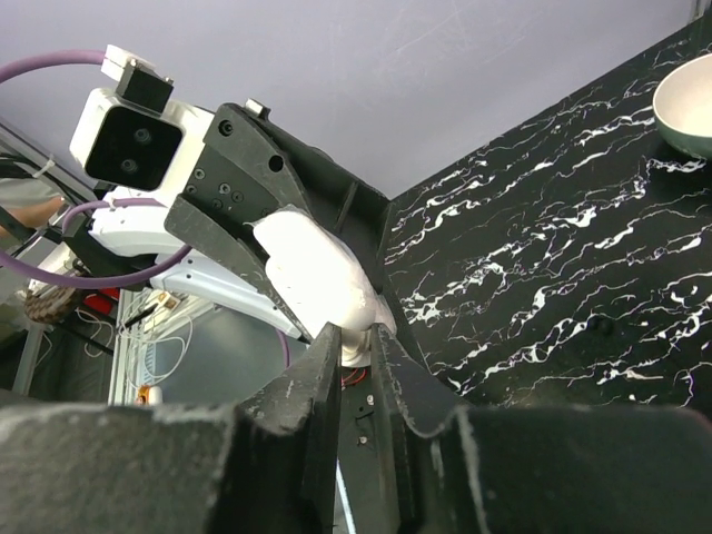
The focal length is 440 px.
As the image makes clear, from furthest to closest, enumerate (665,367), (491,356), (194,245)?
(491,356)
(665,367)
(194,245)

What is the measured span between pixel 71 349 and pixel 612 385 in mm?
2775

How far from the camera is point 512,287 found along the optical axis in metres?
0.609

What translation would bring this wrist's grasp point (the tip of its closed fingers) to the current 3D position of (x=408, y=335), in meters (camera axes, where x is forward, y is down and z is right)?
(0.497, 0.075, 0.073)

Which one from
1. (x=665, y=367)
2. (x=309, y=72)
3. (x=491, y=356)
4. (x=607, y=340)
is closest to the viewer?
(x=665, y=367)

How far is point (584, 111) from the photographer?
0.713 m

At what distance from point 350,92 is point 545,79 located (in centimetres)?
34.7

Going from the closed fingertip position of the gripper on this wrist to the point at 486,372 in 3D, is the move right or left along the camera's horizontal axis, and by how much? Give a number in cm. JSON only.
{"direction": "right", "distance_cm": 16.6}

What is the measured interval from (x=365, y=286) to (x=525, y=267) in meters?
0.527

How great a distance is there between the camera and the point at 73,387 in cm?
225.4

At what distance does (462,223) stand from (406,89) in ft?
0.777

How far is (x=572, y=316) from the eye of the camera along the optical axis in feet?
1.808

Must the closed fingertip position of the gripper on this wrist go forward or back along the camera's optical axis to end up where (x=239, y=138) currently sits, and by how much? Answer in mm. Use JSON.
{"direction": "forward", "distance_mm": 59}

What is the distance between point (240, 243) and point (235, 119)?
59 mm

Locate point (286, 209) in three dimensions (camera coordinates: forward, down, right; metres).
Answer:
(0.177, -0.025, -0.030)

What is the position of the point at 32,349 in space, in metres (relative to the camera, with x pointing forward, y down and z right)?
(2.325, 0.422, -1.769)

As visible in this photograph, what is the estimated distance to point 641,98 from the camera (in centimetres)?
67.4

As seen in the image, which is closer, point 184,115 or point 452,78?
point 184,115

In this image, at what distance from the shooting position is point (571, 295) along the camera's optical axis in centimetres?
56.6

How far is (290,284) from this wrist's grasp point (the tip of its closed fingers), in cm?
3.2

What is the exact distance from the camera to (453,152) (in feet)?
2.652

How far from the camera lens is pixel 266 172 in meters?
0.204

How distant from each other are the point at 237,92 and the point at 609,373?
2.061 ft

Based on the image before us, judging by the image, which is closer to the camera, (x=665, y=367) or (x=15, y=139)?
(x=665, y=367)

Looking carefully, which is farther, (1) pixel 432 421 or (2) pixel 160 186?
(2) pixel 160 186

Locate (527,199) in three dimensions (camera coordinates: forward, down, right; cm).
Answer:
(67.3, -11.2, 25.9)

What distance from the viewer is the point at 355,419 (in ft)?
1.985
